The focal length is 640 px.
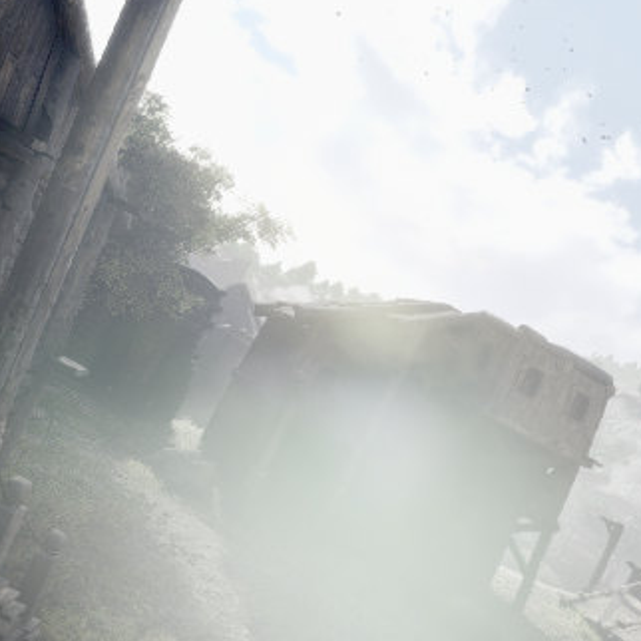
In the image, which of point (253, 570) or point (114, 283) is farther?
point (114, 283)

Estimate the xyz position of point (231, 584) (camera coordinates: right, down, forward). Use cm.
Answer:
(-204, 630, 1487)

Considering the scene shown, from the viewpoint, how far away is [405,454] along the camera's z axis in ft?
73.1

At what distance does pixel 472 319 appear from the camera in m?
22.0

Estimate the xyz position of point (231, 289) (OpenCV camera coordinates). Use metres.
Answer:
(-6.45, -2.04, 49.55)

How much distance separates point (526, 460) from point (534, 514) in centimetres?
403

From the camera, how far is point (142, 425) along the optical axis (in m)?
25.5

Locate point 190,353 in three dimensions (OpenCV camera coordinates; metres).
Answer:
(-6.15, 1.78, 31.65)

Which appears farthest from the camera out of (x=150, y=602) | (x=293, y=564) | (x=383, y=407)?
(x=383, y=407)

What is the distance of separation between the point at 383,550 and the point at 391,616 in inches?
148

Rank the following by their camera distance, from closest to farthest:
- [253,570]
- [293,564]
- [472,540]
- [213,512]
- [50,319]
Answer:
[50,319] → [253,570] → [293,564] → [213,512] → [472,540]

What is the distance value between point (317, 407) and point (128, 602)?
466 inches

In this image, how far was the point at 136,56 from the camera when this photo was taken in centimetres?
612

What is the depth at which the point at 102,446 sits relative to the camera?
2011 cm

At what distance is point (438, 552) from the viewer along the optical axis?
22157 mm

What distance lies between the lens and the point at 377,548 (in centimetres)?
2126

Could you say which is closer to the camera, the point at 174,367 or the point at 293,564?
the point at 293,564

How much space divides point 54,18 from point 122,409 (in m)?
21.2

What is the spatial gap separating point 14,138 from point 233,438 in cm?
1774

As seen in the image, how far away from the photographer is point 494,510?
75.0ft

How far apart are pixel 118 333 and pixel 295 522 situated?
1513 centimetres

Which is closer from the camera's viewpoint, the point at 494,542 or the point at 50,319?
the point at 50,319

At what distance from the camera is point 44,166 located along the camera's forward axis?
9.21 meters
